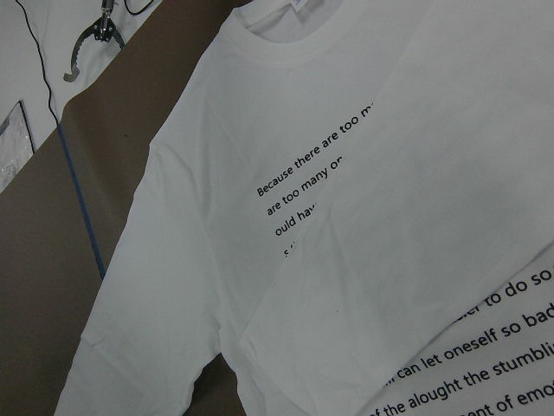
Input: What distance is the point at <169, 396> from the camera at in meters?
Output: 0.450 m
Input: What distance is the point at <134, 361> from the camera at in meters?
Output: 0.485 m
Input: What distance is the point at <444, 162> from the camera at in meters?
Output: 0.319 m
